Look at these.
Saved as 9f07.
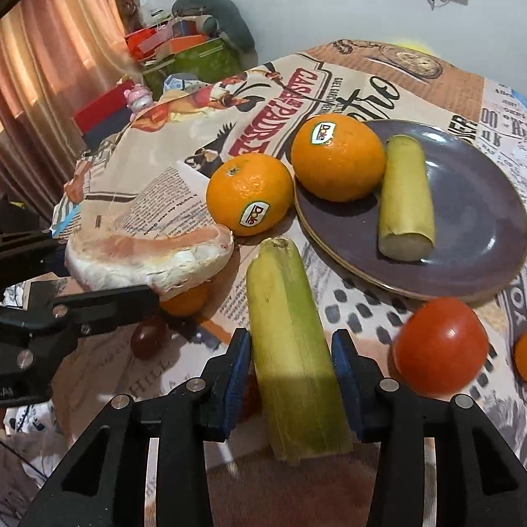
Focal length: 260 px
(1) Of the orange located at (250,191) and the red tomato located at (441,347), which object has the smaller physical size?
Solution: The red tomato.
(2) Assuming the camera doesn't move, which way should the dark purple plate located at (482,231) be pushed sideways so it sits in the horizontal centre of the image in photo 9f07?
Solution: Left.
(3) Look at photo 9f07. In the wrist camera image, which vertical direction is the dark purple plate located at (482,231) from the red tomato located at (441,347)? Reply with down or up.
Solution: Up.
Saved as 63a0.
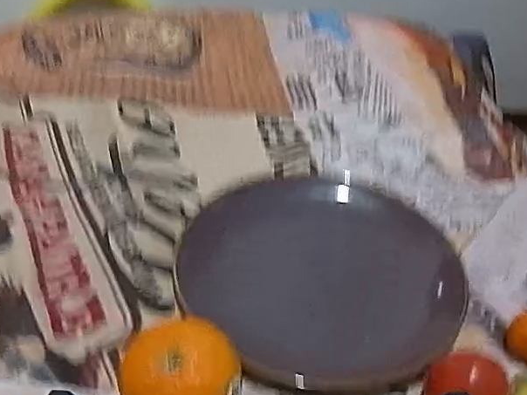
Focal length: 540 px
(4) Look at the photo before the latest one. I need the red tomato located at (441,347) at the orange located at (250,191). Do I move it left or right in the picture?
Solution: Left.
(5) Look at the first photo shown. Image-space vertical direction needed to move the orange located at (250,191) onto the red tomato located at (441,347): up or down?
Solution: Down.
